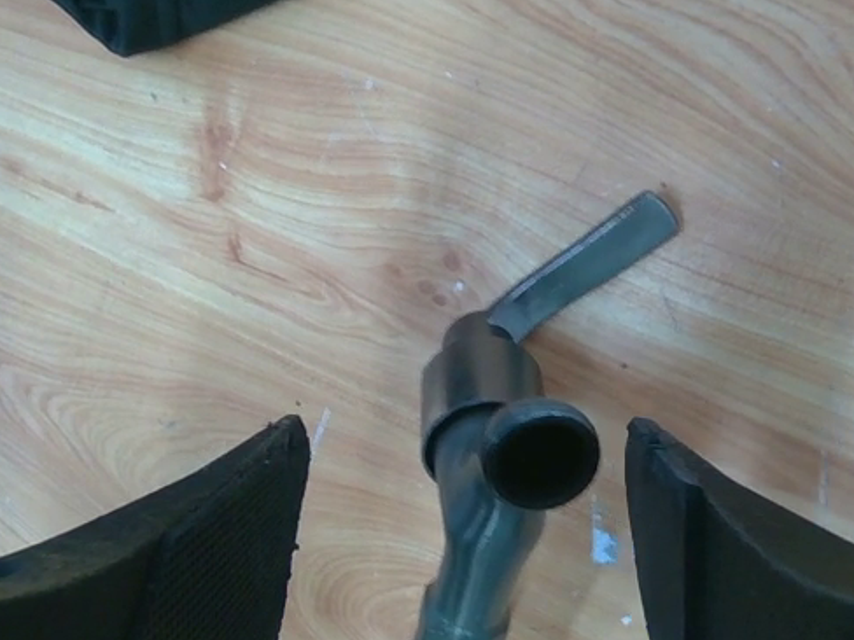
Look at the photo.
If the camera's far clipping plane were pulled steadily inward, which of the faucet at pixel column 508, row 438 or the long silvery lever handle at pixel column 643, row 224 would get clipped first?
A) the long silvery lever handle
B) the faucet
A
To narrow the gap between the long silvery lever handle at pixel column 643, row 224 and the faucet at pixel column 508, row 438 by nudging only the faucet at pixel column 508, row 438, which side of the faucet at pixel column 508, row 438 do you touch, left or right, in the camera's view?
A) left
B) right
A
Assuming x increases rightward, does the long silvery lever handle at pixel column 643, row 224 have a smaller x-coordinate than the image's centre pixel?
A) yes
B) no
B
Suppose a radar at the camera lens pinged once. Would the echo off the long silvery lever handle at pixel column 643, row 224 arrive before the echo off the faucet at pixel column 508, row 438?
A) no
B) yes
A
